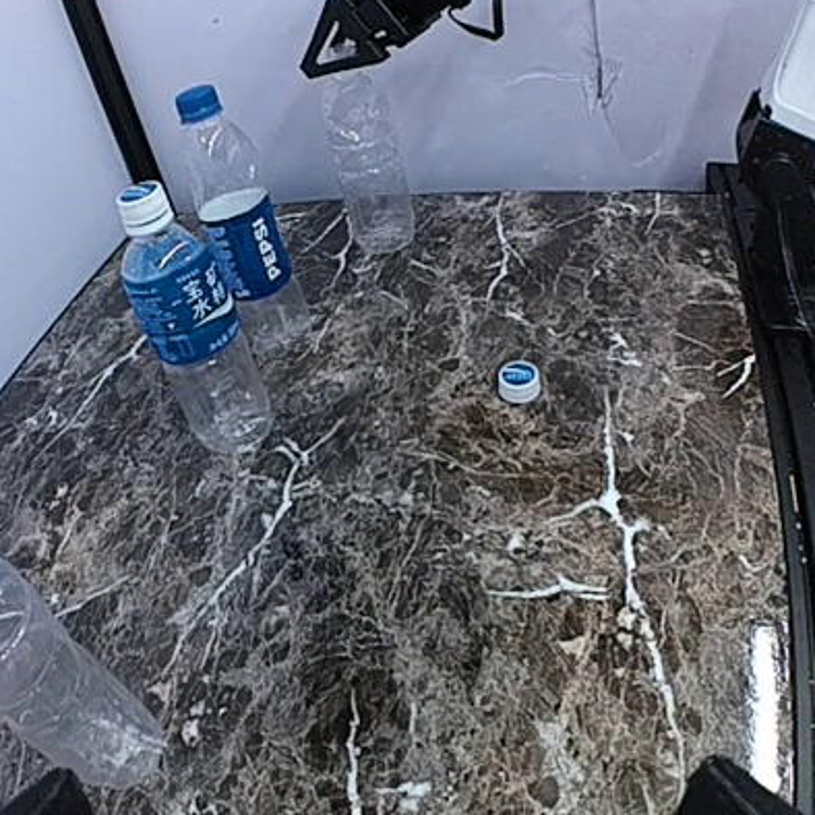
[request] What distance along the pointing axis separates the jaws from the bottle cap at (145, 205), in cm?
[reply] 34.7 centimetres more.
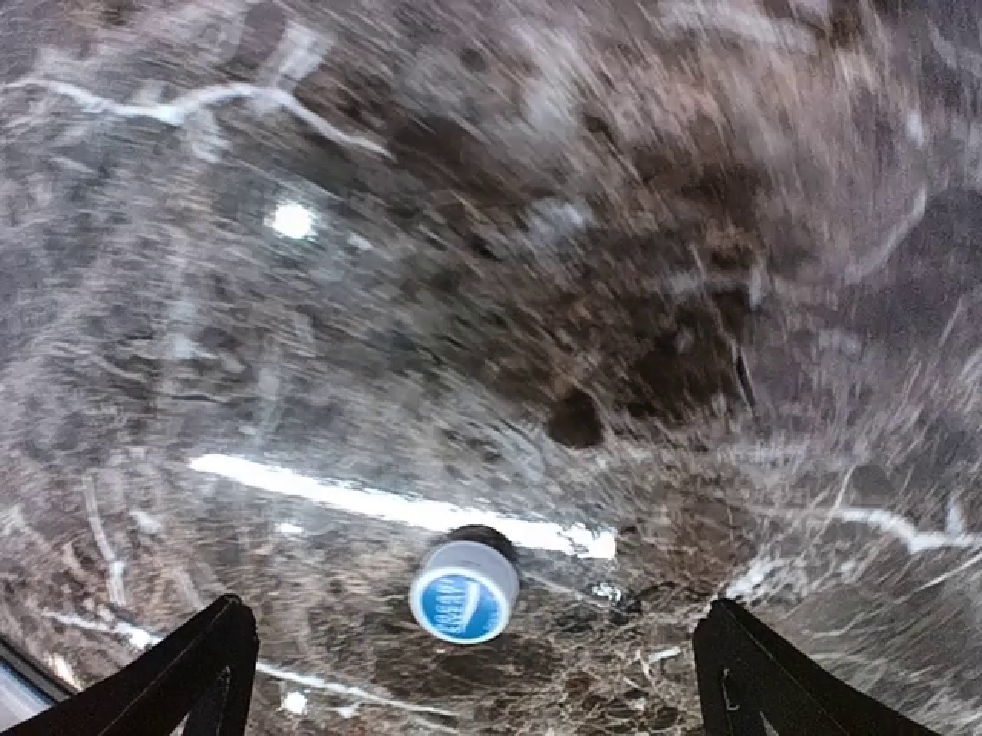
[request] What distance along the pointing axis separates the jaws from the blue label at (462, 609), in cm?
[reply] 3.7 centimetres more.
